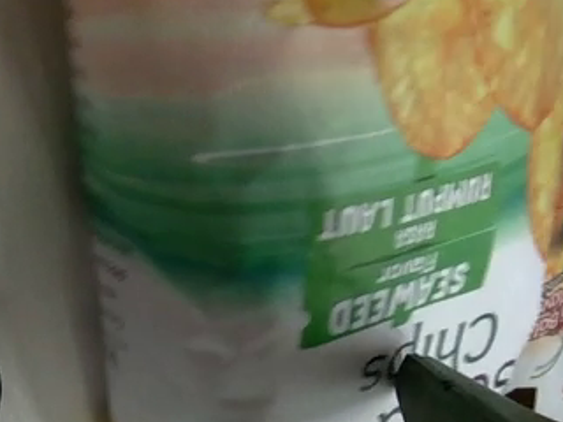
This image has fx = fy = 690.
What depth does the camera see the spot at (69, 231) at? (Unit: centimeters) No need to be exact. Approx. 16 cm.
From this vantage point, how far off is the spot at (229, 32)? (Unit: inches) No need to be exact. Approx. 4 in.
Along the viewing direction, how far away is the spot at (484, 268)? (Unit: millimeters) Approx. 151 mm.
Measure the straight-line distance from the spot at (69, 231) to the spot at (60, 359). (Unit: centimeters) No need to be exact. Approx. 3 cm.
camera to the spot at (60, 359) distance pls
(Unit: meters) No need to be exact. Approx. 0.16 m.
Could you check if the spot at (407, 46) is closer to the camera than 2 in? No.
